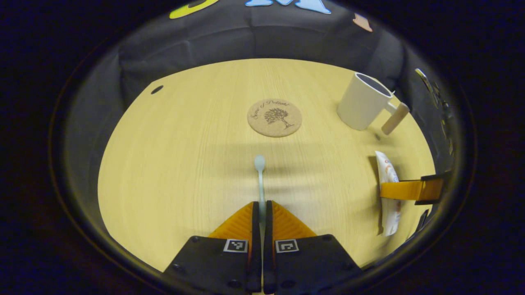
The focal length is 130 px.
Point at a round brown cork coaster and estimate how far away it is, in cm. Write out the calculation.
Pixel: (274, 115)
Edges: (247, 118), (301, 118)
Size in the image = 301 − 247 = 54 px
Real size ≈ 10.2 cm
Distance from the camera = focal length × real size / size in the image = 130 × 10.2 / 54 = 24.6 cm
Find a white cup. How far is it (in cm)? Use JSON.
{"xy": [367, 96], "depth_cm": 15.0}
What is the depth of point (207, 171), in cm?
18.7
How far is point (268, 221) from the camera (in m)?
0.105
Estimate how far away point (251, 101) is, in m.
0.268
